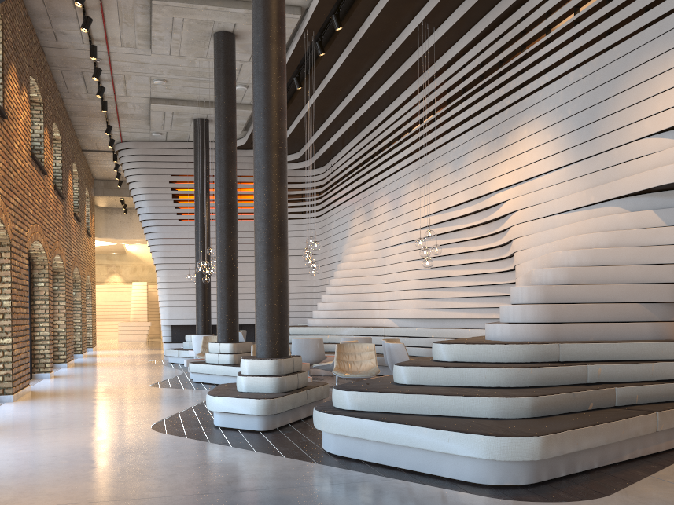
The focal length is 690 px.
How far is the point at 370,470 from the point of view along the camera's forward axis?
5110mm

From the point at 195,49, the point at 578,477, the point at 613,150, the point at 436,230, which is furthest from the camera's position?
the point at 195,49

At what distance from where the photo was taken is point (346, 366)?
969cm

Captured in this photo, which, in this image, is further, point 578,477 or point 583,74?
point 583,74

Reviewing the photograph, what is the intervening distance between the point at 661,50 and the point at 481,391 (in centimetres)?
378

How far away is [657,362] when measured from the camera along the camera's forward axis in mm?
6116

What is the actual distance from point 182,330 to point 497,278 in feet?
40.2

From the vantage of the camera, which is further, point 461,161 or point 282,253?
point 461,161

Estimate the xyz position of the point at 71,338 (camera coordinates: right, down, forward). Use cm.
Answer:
(-656, 213, 1690)

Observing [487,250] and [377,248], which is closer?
[487,250]

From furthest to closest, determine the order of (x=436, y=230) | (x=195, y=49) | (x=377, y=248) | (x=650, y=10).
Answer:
1. (x=377, y=248)
2. (x=195, y=49)
3. (x=436, y=230)
4. (x=650, y=10)

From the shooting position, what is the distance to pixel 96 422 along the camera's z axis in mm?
7509

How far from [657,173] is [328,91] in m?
9.03

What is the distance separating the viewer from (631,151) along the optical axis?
280 inches

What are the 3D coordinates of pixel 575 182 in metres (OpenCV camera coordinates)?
(2.70, -0.78, 8.01)

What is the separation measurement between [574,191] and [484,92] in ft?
9.20

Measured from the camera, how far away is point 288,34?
12.4 meters

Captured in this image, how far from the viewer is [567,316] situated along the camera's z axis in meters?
6.43

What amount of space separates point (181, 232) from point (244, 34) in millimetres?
8998

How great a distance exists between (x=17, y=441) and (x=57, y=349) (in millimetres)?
10017

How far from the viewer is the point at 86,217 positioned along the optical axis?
76.2 ft

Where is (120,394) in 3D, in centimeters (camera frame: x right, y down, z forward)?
(-325, 214, 1023)

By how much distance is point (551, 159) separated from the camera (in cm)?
849
